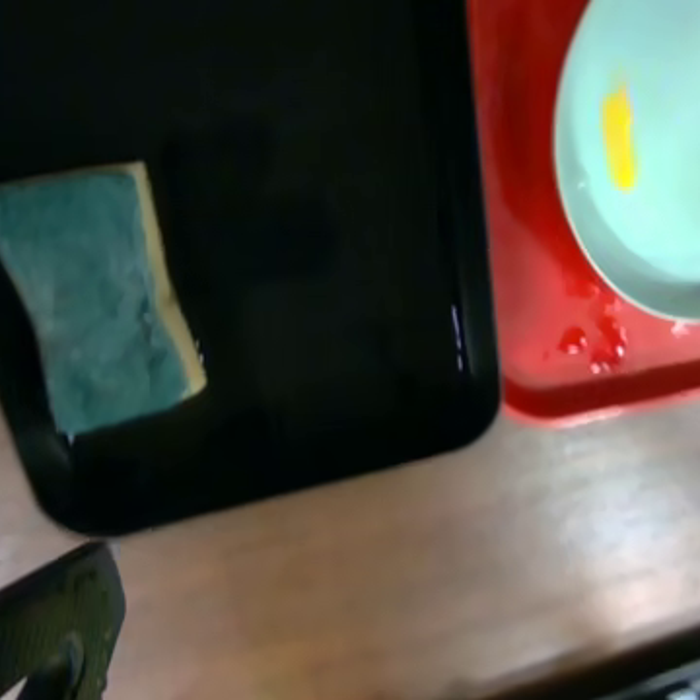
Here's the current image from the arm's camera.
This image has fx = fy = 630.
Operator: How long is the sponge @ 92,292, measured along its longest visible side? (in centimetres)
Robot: Roughly 8.9 centimetres.
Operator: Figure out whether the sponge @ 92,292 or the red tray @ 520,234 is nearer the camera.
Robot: The sponge.
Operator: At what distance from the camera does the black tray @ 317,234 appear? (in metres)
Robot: Roughly 0.272 metres.
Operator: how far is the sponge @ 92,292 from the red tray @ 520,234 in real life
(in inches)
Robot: Roughly 7.2 inches.
